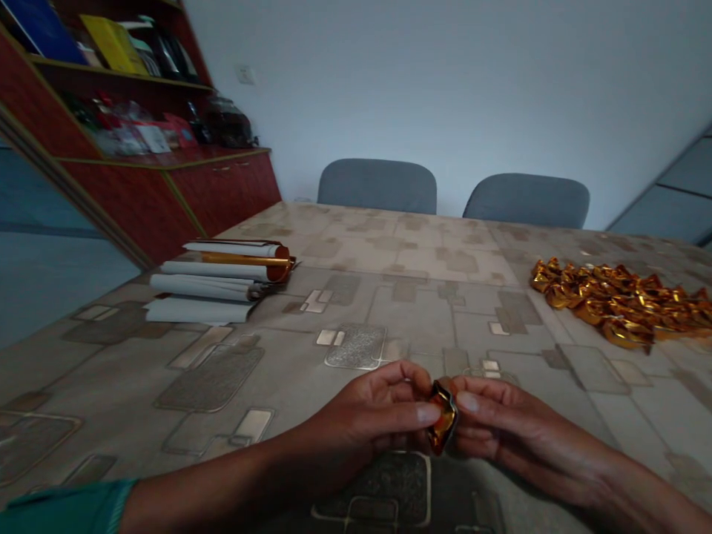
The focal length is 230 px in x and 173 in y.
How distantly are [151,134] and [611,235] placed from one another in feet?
6.136

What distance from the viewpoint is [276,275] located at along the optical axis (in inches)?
16.60

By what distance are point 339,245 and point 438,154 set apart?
139.6cm

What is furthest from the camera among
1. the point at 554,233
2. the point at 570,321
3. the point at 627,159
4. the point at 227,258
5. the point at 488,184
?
the point at 627,159

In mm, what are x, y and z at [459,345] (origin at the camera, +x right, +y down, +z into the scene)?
(139, 140, 295)

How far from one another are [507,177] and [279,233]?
2.342ft

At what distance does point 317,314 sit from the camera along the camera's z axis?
0.360 meters

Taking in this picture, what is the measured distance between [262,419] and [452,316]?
0.873 ft

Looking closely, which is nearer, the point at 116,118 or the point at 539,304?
the point at 539,304

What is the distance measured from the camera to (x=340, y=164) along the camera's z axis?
0.746m

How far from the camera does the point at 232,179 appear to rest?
140.0 cm

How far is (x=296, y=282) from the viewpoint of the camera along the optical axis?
43.1cm

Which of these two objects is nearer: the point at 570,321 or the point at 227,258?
the point at 570,321

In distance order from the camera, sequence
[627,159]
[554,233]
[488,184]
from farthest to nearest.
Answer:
[627,159]
[488,184]
[554,233]

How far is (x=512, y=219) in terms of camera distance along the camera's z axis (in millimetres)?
674

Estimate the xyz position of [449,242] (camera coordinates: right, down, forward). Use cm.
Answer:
(23.6, -8.1, 54.9)

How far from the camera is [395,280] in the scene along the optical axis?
0.423 meters

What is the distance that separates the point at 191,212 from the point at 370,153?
1179 mm

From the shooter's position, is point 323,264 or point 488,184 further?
point 488,184

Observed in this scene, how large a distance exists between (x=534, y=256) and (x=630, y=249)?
1.107 feet

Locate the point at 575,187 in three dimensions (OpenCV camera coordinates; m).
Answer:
(0.702, -0.342, 0.616)

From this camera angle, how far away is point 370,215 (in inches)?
27.42

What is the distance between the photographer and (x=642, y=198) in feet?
3.875
